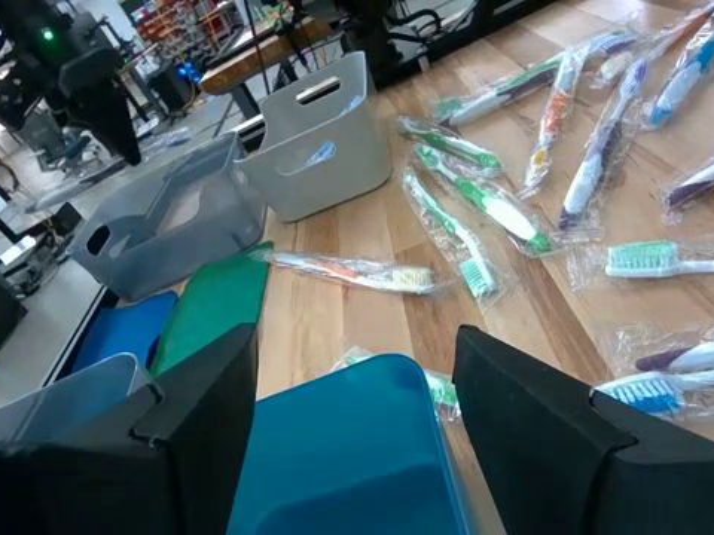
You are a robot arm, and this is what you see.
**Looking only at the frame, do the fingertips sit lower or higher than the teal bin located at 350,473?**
Higher.

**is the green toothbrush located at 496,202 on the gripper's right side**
Yes.

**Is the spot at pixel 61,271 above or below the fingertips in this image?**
Above.

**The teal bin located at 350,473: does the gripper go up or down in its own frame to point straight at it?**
Down.

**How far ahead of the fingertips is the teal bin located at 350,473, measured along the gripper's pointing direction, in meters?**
Approx. 0.090 m.

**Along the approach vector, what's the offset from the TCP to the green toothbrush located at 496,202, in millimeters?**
Approx. 250 mm.

